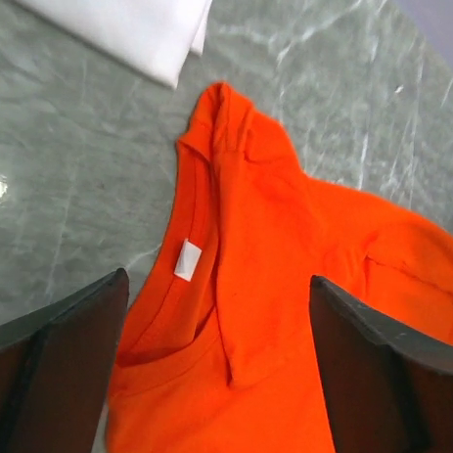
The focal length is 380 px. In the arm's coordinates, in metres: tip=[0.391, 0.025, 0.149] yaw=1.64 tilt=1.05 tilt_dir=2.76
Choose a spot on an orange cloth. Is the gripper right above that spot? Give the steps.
Orange cloth: pixel (215, 388)
Going straight down, the gripper lands at: (105, 265)
Offset right in the image ≈ 0.092 m
Offset up in the image ≈ -0.104 m
Image right, in the arm's axes = (cos(yaw), sin(yaw)) = (cos(1.64), sin(1.64)) = (-0.069, 0.998)
Image up, in the arm's axes = (-sin(yaw), cos(yaw)) = (-0.998, -0.069)
Move = offset right × image right + offset up × image up = 0.092 × (-0.069, 0.998) + (-0.104) × (-0.998, -0.069) = (0.097, 0.099) m
Goal = tip + move = (0.391, 0.025) + (0.097, 0.099) = (0.488, 0.124) m
Length of the move = √(0.097² + 0.099²) = 0.139 m
Lined up (within 0.02 m)? 0.139 ≥ 0.02, so no
